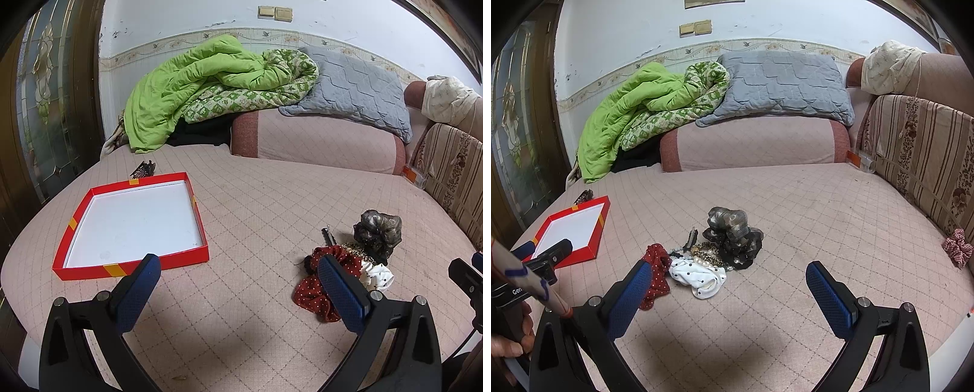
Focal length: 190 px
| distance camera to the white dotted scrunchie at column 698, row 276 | 21.9 centimeters. |
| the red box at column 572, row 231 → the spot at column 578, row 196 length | 30.3 centimeters. |
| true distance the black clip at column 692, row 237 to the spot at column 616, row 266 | 16.2 centimeters. |
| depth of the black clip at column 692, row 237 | 34.2 centimeters. |
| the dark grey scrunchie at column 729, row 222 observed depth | 26.1 centimeters. |
